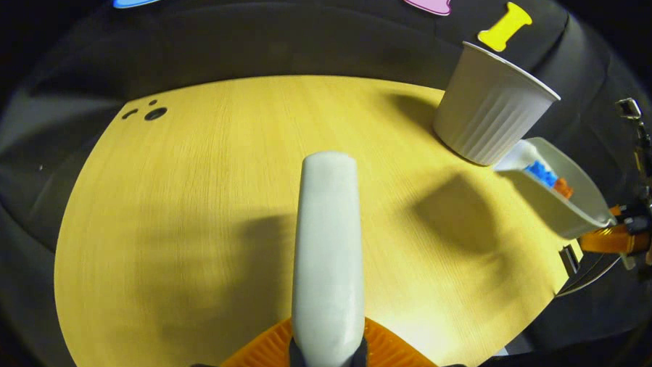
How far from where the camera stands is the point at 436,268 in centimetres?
22.5

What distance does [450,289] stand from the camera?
0.21 meters

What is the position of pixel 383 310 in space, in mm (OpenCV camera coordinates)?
(57, 136, 187)

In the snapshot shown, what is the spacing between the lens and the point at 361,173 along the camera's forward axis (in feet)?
1.00

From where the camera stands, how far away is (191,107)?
1.205 ft

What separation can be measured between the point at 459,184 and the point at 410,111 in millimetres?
226

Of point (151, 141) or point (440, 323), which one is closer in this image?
point (440, 323)

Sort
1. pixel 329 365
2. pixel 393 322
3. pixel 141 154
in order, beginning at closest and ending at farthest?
pixel 329 365, pixel 393 322, pixel 141 154

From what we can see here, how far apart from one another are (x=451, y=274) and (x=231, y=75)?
1.987ft

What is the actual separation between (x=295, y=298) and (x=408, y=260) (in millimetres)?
168

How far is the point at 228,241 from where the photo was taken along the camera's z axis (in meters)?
0.21

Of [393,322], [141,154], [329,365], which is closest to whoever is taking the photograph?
[329,365]

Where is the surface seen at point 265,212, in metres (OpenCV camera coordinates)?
(-0.066, 0.035, 0.242)

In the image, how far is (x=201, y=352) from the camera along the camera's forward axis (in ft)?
0.43

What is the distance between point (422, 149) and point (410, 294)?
269 millimetres

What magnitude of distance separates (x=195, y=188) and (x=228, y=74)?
375 millimetres

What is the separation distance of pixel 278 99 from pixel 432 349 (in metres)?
0.49

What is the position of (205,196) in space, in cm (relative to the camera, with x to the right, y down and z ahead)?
(-14.1, 1.3, 24.6)

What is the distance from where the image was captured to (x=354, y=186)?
143 millimetres

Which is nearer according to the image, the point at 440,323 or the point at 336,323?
the point at 336,323

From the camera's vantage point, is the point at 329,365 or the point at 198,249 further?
the point at 198,249

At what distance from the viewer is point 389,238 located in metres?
0.24

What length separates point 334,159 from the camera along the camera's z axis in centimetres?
15.1
